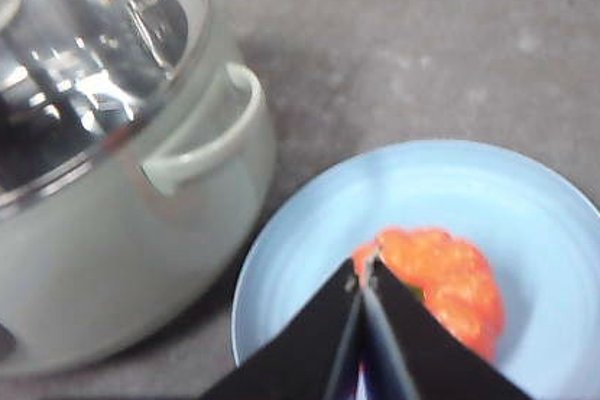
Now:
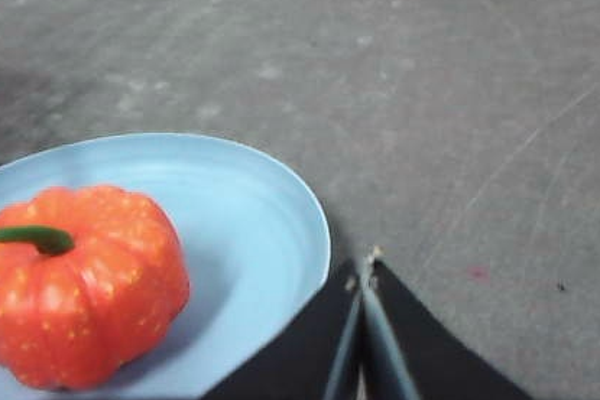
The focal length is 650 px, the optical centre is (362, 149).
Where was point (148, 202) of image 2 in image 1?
[472, 253]
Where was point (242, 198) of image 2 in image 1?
[529, 209]
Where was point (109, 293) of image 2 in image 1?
hidden
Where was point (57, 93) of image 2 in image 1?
[335, 70]
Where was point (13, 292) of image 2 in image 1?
hidden
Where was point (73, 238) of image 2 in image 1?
[421, 288]
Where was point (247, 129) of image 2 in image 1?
[517, 117]
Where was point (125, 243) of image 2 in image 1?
[465, 298]
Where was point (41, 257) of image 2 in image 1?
hidden
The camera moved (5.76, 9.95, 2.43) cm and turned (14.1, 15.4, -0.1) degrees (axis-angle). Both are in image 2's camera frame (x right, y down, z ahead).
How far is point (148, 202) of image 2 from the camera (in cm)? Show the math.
Match in image 1: (472, 253)
Lens distortion: small
Without the rotation = (472, 253) rotated by (-14.1, -15.4, 0.1) degrees = (296, 427)
Shift in y = 427 - 202 = 225 px
Pixels from centre = 427 - 149 = 278 px
Depth = (focal length * move down - pixels from centre * move ahead) / shift = (650 * 9.95 - 278 * 2.43) / 225 = (6467.5 - 675.54) / 225 = 5791.96 / 225 = 25.7 cm
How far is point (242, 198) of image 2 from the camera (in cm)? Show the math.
Match in image 1: (529, 209)
Lens distortion: small
Without the rotation = (529, 209) rotated by (-14.1, -15.4, 0.1) degrees = (354, 374)
Shift in y = 374 - 198 = 176 px
Pixels from centre = 374 - 149 = 225 px
Depth = (focal length * move down - pixels from centre * move ahead) / shift = (650 * 9.95 - 225 * 2.43) / 176 = (6467.5 - 546.75) / 176 = 5920.75 / 176 = 33.6 cm
